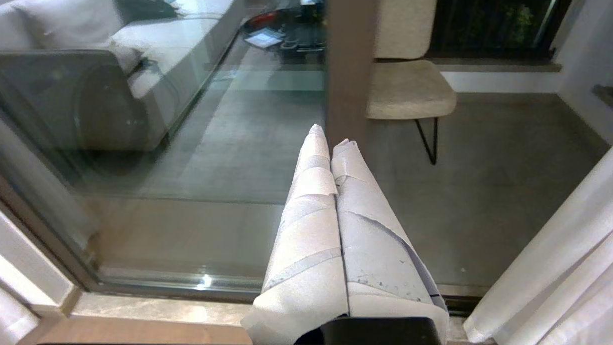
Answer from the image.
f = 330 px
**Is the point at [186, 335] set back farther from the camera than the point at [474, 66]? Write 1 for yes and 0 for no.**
0

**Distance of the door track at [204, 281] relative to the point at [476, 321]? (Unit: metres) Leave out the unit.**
0.946

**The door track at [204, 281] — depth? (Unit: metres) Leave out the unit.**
1.184

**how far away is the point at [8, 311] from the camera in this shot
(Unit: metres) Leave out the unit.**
1.039

